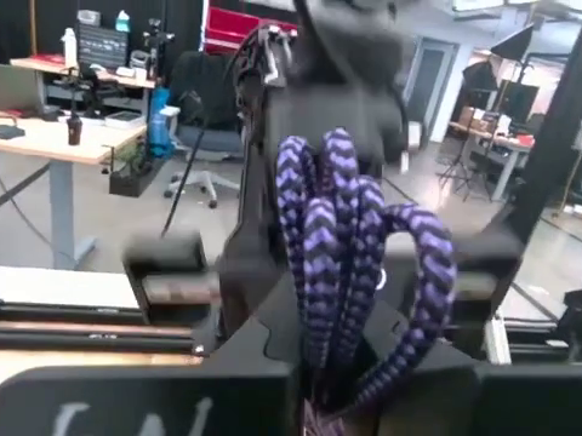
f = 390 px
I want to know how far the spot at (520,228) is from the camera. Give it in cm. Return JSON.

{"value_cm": 53.6}

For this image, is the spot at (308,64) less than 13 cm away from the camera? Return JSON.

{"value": false}

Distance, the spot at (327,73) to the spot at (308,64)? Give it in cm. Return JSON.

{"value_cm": 1.2}

